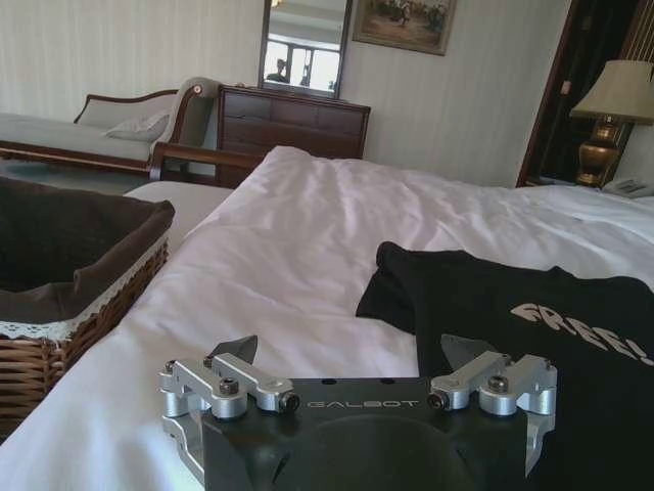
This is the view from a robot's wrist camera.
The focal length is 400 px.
What is the distance between the shirt at <510, 327> and the white duvet at <307, 235>, measured point to point, in centimeters? Answer in JSON.

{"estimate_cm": 35.0}

the depth at the shirt at <510, 327>, in centimeters? Answer in JSON.

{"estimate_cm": 44.3}

Looking at this photo, what's the depth of the white duvet at <307, 235>, in centimeters? Answer in JSON.

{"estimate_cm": 67.6}

How far is the spot at <592, 148> located from the spot at <330, 116>, in centimeters? Answer in JSON.

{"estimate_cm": 171.8}

